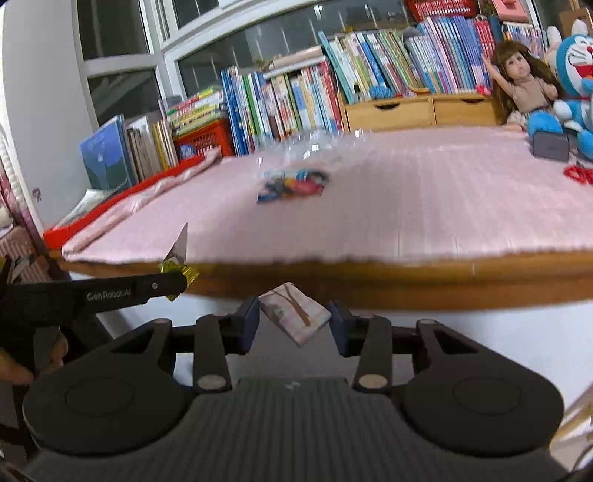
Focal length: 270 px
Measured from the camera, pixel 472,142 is 40.7 cm away.
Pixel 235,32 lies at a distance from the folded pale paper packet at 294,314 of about 117.4 cm.
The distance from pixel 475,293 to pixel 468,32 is 74.9 cm.
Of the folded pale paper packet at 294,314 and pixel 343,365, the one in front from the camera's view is the folded pale paper packet at 294,314.
